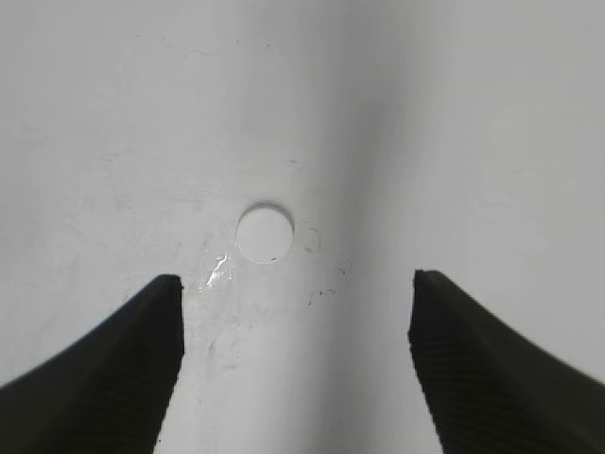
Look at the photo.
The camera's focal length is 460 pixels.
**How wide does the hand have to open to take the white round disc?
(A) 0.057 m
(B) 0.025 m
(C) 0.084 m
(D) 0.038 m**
D

